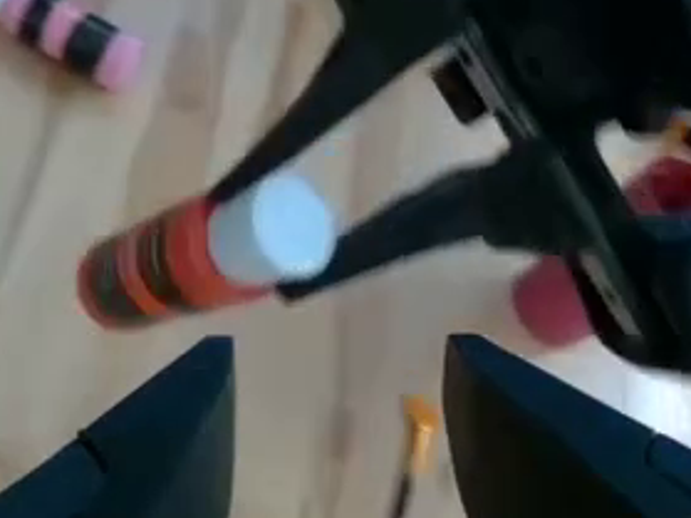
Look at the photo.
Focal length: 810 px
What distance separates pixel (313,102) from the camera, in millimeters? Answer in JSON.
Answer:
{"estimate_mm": 202}
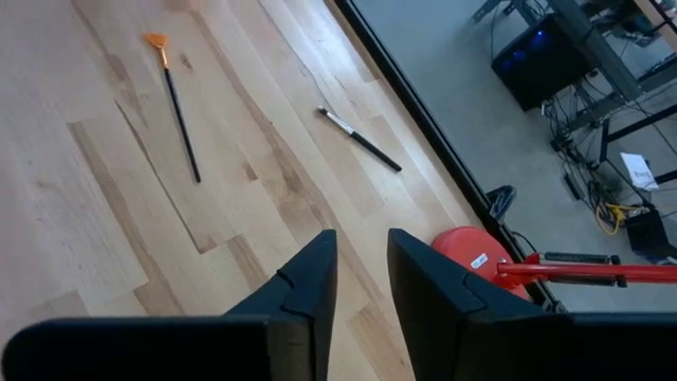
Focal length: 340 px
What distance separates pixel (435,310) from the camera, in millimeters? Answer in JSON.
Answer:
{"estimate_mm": 72}
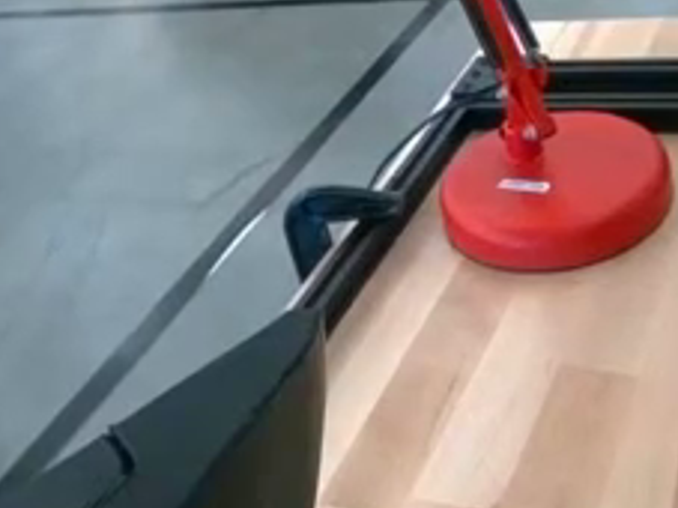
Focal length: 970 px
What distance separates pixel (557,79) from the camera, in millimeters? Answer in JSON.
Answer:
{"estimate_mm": 715}
